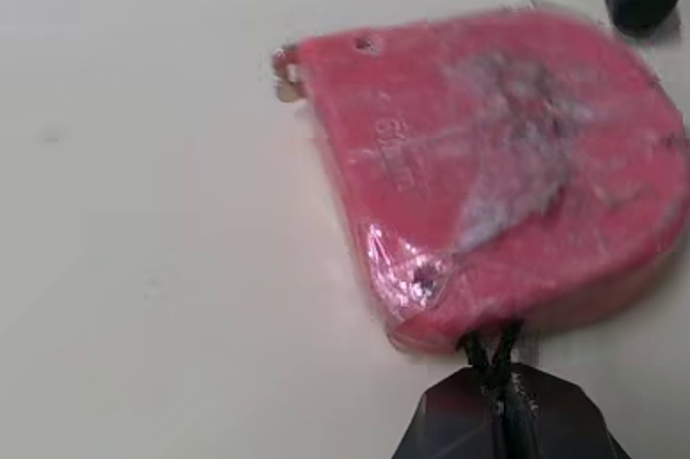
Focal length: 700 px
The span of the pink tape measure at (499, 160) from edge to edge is 6 cm.
